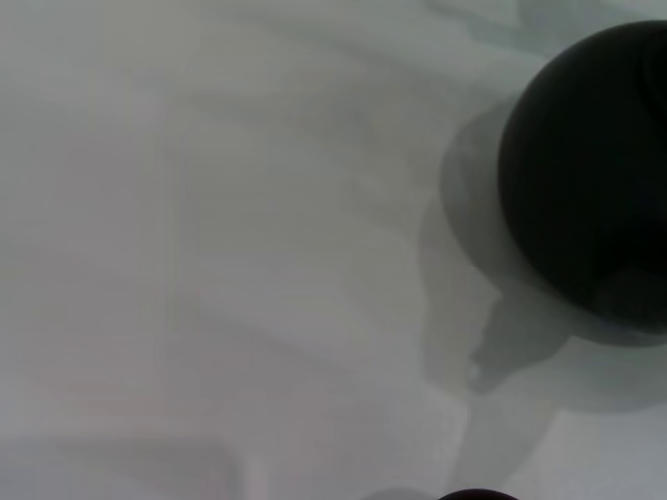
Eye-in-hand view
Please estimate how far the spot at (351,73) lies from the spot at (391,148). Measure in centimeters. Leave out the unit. 5.3
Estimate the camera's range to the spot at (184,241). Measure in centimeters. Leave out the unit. 26.6
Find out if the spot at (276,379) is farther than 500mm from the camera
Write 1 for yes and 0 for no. 0
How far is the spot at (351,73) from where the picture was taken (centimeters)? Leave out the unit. 33.6
